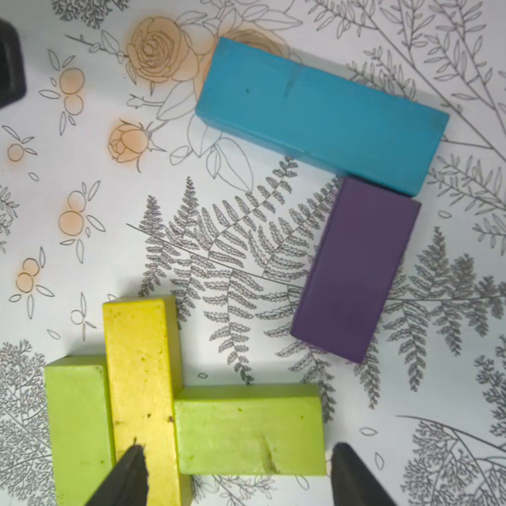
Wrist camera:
Operator: what move, relative to the hand itself, reaches the purple block at x=370, y=224
Robot: right: 4.9 cm, up: 4.2 cm, forward: 5.9 cm
Operator: what move, relative to the hand itself, reaches the long yellow block at x=140, y=322
Robot: left: 4.0 cm, up: 0.1 cm, forward: 5.8 cm
Operator: what move, relative to the hand itself, reaches the teal building block at x=363, y=132
Robot: right: 4.6 cm, up: 7.0 cm, forward: 7.2 cm
Operator: Please tell me the depth of the lime green block at x=248, y=429 as seen from the camera.
Robot: 14.2 cm
